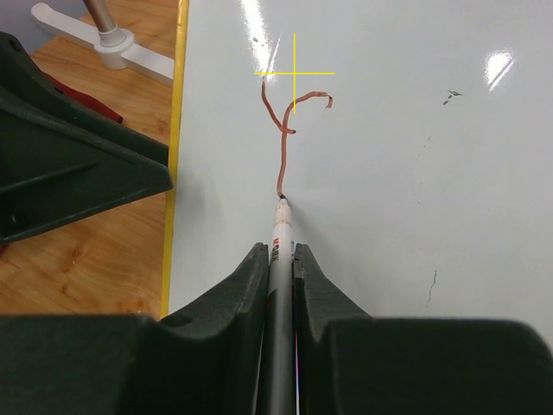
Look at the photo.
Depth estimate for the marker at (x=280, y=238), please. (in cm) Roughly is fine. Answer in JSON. {"result_cm": 15}
